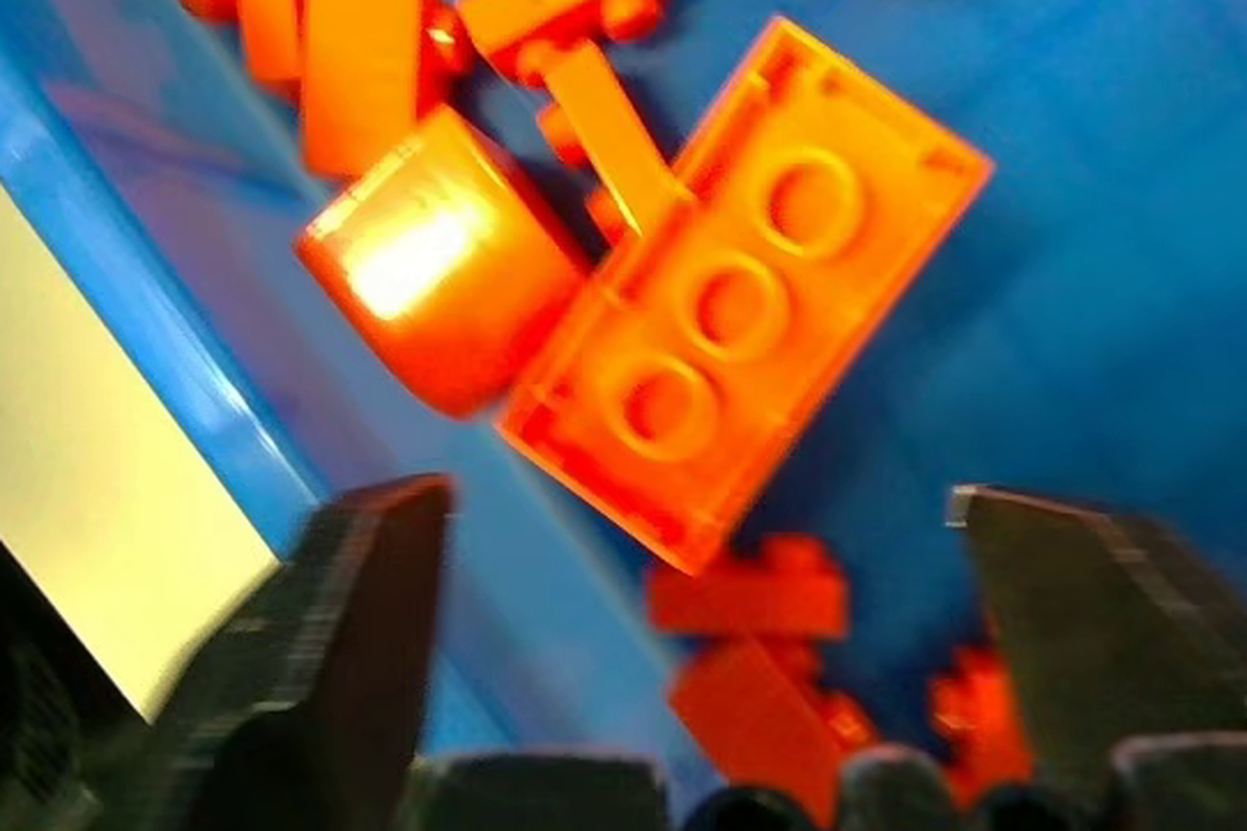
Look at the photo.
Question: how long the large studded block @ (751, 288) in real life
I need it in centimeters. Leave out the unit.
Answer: 5.9

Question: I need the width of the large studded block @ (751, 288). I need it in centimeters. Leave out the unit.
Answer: 3.0

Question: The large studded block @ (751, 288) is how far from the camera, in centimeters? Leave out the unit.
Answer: 11.1

